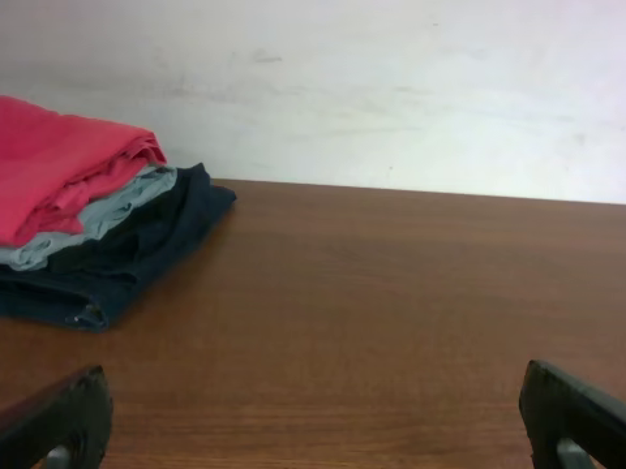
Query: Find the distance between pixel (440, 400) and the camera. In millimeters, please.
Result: roughly 305 mm
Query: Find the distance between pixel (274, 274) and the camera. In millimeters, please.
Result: roughly 428 mm
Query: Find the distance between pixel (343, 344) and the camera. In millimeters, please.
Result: roughly 348 mm
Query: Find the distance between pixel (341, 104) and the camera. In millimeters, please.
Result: roughly 575 mm
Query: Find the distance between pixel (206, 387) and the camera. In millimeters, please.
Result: roughly 302 mm
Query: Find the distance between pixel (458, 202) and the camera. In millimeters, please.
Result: roughly 609 mm
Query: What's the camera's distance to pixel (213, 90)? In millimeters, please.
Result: roughly 565 mm
